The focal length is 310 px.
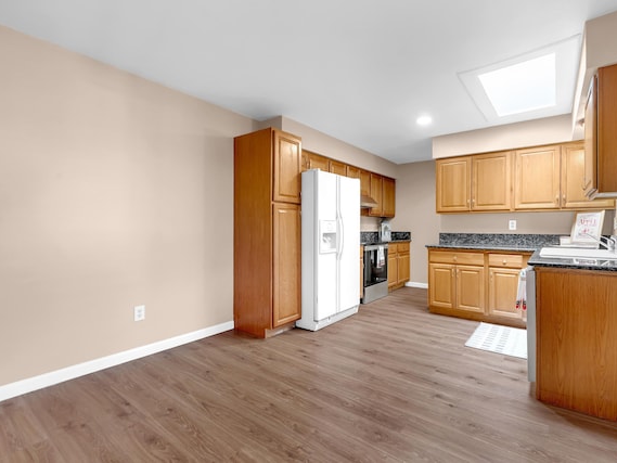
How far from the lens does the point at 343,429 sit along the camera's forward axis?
5.76 ft

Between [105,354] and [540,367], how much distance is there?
331cm

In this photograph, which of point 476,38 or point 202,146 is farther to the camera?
point 202,146

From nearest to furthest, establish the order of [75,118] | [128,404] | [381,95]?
[128,404], [75,118], [381,95]

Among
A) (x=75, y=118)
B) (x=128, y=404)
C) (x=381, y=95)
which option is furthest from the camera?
(x=381, y=95)

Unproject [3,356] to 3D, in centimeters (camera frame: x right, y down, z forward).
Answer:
(-207, 85, 216)

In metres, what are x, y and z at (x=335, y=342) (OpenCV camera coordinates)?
(0.28, 1.14, 3.15)

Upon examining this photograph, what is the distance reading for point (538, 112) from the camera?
3469 millimetres

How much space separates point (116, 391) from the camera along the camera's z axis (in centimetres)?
224

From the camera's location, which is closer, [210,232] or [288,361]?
[288,361]

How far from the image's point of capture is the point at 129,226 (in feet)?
9.08

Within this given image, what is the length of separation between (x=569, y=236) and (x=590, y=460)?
325cm

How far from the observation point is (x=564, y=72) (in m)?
2.56

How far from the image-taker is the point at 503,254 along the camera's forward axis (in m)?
3.67

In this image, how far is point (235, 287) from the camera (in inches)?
143

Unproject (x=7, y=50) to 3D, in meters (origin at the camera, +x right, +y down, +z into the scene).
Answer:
(-2.08, -1.25, 2.19)

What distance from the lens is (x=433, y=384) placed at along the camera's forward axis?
7.37ft

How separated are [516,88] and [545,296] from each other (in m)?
2.28

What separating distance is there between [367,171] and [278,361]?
3.75 m

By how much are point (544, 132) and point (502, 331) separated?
8.10 feet

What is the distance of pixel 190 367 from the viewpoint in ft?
8.60

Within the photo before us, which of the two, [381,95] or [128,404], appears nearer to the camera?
[128,404]

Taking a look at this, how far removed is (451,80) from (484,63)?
0.33 meters
